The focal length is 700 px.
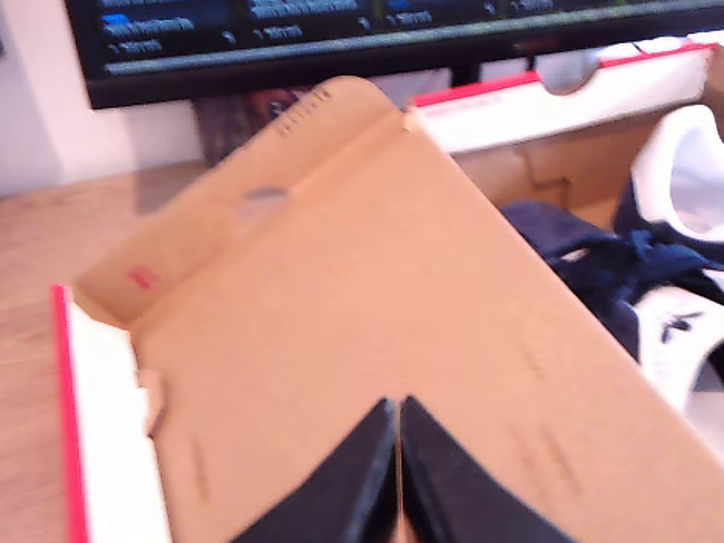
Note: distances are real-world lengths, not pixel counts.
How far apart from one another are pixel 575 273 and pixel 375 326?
100 millimetres

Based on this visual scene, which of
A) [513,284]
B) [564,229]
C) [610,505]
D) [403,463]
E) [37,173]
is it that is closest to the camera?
[403,463]

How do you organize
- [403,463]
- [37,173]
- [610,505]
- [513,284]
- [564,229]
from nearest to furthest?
[403,463]
[610,505]
[513,284]
[564,229]
[37,173]

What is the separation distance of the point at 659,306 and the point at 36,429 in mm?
308

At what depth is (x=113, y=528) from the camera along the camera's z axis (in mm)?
284

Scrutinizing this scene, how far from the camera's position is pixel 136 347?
1.283 feet

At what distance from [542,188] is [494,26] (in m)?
0.109

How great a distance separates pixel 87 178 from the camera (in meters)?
0.549

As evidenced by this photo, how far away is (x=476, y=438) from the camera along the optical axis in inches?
9.91

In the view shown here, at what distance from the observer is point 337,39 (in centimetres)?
41.6

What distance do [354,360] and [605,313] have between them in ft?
0.358

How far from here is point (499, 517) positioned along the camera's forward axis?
0.284ft

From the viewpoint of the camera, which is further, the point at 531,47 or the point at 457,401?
the point at 531,47

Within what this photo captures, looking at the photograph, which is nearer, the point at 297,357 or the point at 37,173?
the point at 297,357

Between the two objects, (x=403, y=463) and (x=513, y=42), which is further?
(x=513, y=42)

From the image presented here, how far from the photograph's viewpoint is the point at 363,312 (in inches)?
12.42

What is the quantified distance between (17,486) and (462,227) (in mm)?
244

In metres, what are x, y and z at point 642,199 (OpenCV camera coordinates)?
(0.157, -0.040, 0.387)

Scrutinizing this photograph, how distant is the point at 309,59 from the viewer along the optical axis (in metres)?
0.419

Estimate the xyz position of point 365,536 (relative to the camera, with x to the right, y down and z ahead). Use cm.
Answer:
(0.0, 3.4, 9.0)

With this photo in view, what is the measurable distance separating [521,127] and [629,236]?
0.112 meters

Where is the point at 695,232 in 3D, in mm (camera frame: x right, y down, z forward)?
(174, -21, 361)

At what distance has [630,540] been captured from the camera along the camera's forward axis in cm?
20.7
